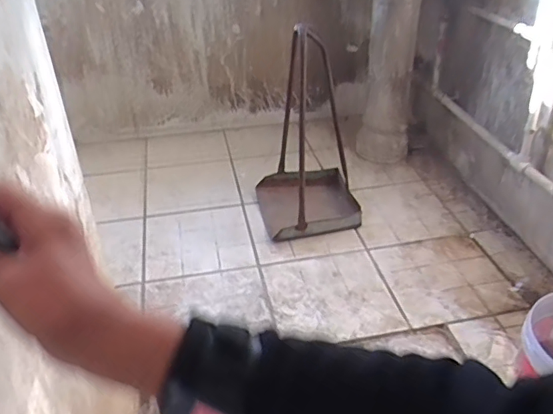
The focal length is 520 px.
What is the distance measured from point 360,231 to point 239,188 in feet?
1.45

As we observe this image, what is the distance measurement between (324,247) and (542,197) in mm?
574

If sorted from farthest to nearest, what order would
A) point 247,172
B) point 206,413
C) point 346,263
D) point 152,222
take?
1. point 247,172
2. point 152,222
3. point 346,263
4. point 206,413

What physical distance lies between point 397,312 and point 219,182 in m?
0.80

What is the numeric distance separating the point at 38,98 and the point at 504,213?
1326 millimetres

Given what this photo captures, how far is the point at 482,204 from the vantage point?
5.375 feet

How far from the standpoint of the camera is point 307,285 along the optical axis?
1.36m

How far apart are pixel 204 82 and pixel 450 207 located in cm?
103.1

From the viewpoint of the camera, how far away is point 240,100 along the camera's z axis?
2.08 m

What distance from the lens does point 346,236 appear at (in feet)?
5.03

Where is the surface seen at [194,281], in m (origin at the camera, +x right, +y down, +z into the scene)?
(-0.216, 0.197, 1.364)

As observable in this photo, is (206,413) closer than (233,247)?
Yes

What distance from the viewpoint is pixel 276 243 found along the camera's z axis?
59.05 inches

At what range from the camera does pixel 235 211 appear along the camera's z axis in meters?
1.65

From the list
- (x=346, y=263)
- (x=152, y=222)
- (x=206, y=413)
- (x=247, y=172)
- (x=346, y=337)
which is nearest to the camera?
(x=206, y=413)

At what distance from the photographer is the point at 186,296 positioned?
1.33 meters

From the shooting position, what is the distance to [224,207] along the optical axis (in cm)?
167.7

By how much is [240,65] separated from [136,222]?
2.530 feet

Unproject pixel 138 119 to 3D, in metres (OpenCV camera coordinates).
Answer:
(-0.539, -0.343, 2.034)

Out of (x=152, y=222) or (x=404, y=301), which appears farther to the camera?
(x=152, y=222)

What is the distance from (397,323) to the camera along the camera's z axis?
1.25 meters

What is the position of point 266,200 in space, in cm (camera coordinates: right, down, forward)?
(-3.3, -2.2, 166.5)

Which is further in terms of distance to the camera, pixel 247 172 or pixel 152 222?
pixel 247 172
